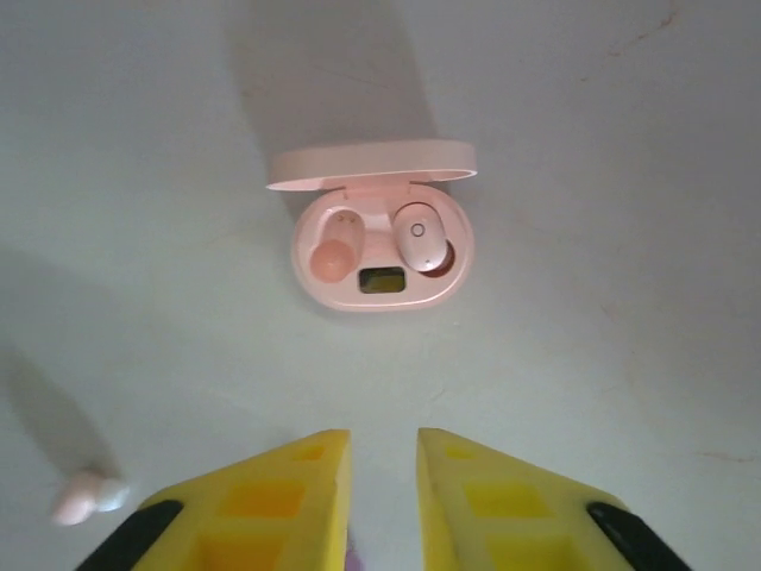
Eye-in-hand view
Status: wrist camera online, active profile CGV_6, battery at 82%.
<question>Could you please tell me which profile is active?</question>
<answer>The active profile is CGV_6.</answer>
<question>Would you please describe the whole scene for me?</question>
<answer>A pink earbud case lies open on a pale, slightly marked surface, with one earbud inside and the other slot empty. A small pink and white item that looks like an earbud lies at the lower left. Two yellow gripper fingers reach in from the bottom edge, with a small bit of something purple just visible between them.</answer>
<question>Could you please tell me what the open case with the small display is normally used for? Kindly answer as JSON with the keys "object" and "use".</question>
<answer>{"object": "earbud case", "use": "storing and charging wireless earbuds"}</answer>
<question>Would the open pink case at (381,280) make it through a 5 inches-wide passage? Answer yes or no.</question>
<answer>yes</answer>
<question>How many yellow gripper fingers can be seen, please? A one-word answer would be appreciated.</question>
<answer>Two</answer>
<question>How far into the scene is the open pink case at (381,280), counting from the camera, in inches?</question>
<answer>6.0 inches</answer>
